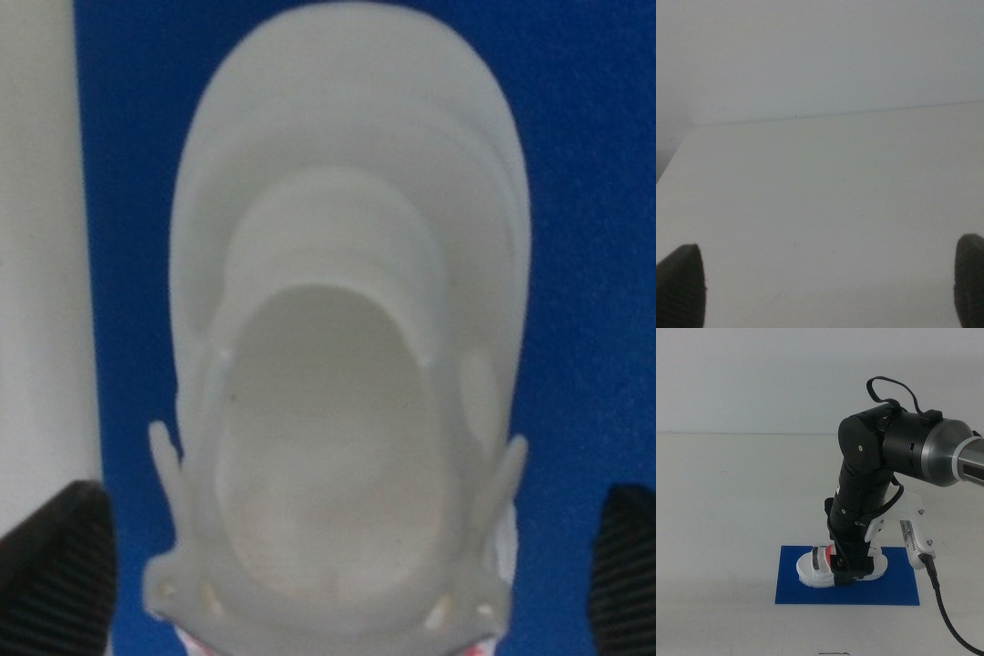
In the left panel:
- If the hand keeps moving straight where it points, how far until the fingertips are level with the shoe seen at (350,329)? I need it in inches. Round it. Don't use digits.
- One inch
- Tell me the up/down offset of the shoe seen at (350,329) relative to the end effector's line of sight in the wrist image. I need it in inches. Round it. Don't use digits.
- One inch up
